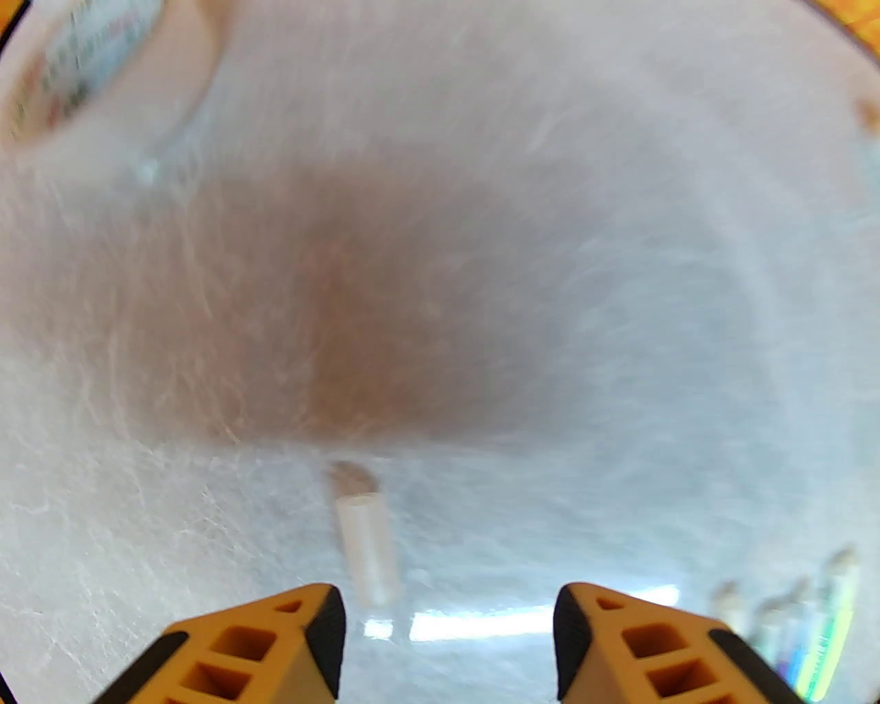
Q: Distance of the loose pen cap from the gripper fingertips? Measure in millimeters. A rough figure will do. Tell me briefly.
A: Distance is 59 millimetres.
